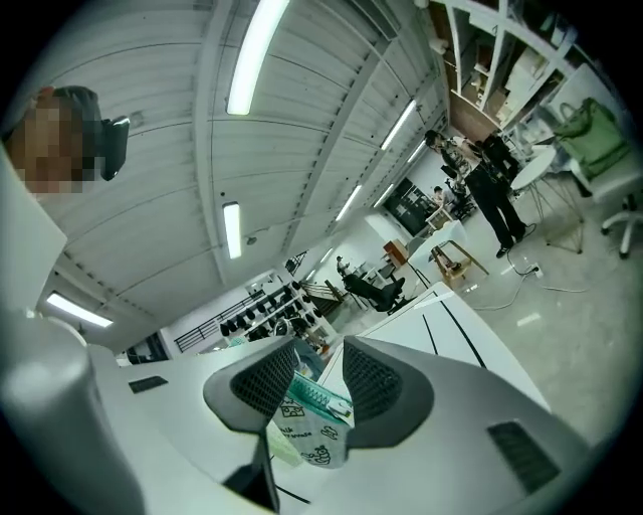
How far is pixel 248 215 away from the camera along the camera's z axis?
2.413 meters

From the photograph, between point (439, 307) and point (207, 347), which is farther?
point (207, 347)

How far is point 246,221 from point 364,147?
2942 millimetres

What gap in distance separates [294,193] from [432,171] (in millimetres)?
4365

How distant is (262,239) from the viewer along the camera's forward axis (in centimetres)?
326.4

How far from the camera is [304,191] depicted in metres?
2.881

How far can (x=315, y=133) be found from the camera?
6.137ft

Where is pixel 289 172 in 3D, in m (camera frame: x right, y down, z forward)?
(-0.450, -1.458, 2.241)

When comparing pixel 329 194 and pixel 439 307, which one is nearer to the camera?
pixel 439 307

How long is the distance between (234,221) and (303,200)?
1622 mm

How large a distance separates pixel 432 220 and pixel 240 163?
15.019 feet

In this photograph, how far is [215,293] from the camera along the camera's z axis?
3.199m

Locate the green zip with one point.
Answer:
(319,399)

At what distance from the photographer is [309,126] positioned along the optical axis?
1.699 metres

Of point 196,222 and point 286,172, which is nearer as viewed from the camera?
point 196,222

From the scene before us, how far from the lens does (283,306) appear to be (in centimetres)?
315.8

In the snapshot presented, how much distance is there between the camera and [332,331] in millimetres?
3295

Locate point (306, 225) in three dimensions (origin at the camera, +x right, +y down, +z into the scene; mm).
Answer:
(-293, -999, 4116)
